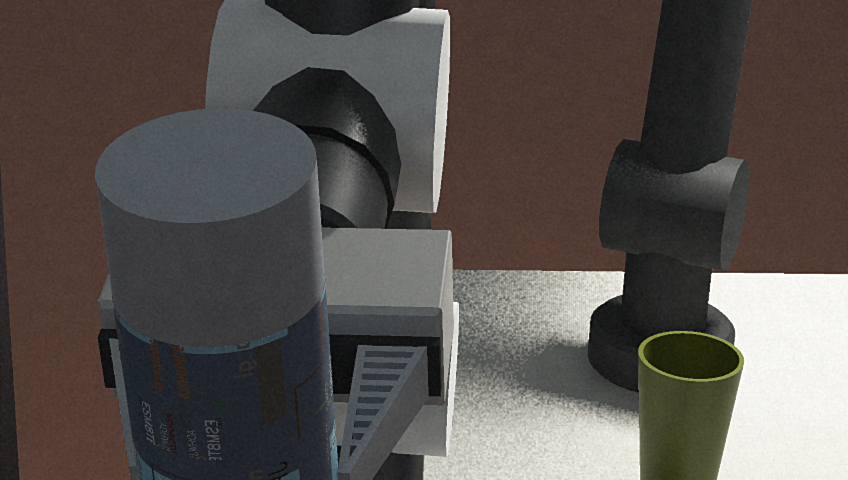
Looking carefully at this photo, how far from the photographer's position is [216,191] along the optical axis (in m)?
0.509

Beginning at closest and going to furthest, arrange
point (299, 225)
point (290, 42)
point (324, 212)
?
point (299, 225) < point (324, 212) < point (290, 42)

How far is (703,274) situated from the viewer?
53.22 inches

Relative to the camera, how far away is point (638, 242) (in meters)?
1.333

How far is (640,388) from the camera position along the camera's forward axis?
3.943ft

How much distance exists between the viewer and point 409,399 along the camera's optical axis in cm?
61.8

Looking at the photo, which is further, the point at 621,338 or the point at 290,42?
the point at 621,338

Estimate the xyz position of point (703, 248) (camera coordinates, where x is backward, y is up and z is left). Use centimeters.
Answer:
(-131.5, -0.6, -19.1)

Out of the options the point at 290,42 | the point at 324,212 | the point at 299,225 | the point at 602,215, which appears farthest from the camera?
the point at 602,215

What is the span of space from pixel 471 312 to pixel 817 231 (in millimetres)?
2183

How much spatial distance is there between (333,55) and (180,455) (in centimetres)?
24.3

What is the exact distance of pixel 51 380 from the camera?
9.621ft

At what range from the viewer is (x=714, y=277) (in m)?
1.541

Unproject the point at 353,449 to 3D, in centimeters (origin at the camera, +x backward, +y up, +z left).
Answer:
(-58.9, -6.4, 2.2)

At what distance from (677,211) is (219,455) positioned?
2.658 ft

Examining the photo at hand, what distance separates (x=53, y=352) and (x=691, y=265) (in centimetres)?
184.7

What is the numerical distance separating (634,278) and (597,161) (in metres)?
2.463

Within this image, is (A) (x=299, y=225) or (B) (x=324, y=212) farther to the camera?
(B) (x=324, y=212)

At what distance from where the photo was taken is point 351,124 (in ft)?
2.343

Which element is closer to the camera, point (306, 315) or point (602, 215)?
point (306, 315)

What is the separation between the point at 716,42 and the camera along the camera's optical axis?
1302mm

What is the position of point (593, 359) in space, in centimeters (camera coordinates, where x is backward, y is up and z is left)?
(-138.6, -8.6, -12.2)

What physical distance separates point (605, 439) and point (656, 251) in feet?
0.449
